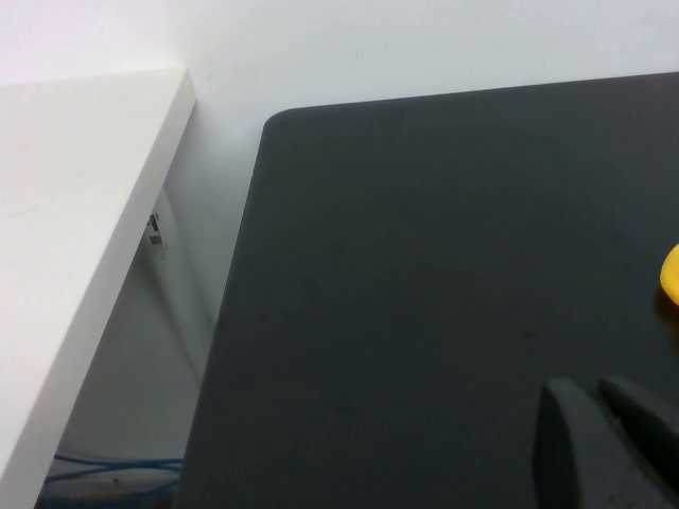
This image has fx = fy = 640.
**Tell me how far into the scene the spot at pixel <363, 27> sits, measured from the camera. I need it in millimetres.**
It's 670 mm away.

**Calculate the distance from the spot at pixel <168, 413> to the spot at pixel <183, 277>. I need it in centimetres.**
Best guess: 32.3 cm.

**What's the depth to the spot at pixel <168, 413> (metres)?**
That's 1.070 m.

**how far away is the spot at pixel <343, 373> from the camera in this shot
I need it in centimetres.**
The depth is 42.6 cm.

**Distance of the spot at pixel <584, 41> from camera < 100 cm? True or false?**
true

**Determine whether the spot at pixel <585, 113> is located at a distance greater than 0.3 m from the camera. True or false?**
true

